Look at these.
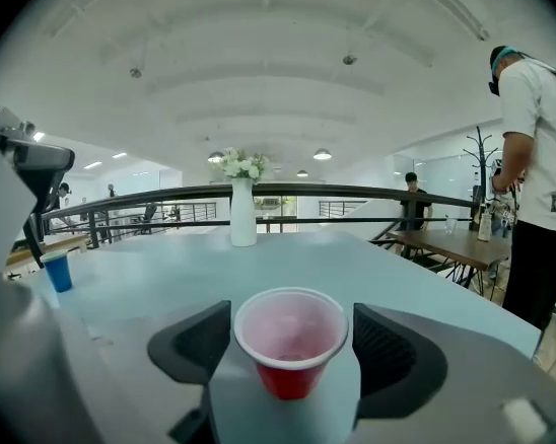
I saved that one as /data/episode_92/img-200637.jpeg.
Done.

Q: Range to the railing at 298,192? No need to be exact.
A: About 0.9 m
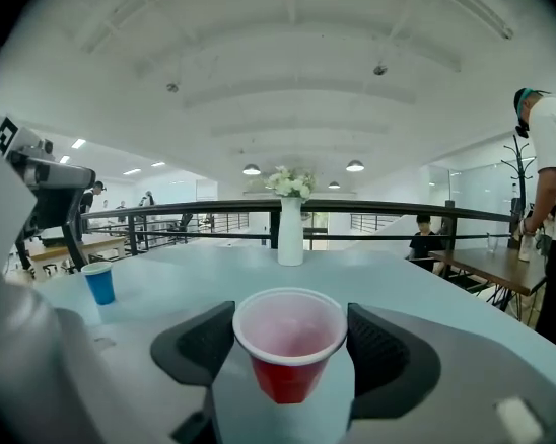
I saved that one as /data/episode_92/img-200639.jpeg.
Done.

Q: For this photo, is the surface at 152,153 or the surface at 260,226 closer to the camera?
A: The surface at 152,153
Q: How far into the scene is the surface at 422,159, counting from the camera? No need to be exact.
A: About 2.6 m
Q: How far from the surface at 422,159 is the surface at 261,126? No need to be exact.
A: About 4.3 m
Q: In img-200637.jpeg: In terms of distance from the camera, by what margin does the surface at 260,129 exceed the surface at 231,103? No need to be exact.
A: About 1.2 m
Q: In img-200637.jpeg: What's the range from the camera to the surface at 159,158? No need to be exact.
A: About 3.9 m
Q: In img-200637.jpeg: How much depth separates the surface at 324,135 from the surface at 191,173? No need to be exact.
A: About 1.0 m
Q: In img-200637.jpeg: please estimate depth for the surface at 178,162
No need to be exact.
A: About 4.8 m
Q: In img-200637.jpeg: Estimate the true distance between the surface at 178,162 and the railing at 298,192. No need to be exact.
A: About 5.6 m
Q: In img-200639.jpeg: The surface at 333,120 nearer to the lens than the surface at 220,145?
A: Yes
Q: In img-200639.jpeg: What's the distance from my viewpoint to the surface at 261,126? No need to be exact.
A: About 4.2 m
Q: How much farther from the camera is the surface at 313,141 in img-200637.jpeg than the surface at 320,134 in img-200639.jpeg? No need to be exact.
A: 1.0 m
